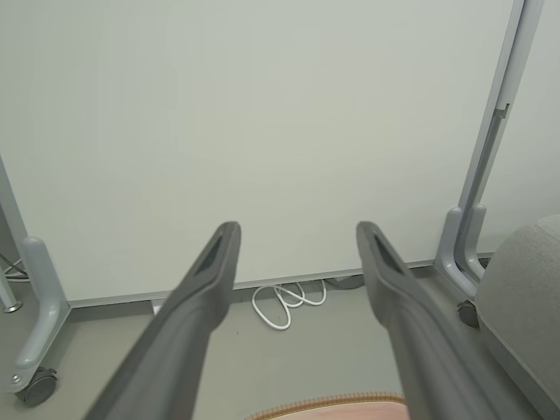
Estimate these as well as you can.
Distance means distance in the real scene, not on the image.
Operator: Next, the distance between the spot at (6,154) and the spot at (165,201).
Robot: That's roughly 26.8 cm.
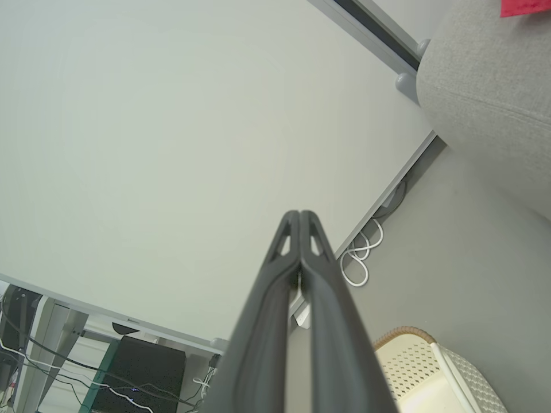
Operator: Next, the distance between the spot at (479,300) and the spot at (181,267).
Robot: That's roughly 71.2 cm.
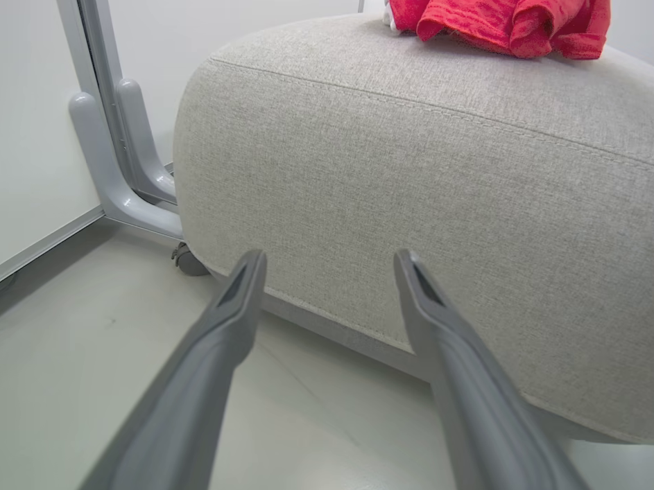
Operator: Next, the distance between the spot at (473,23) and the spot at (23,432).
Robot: That's roughly 56.7 cm.
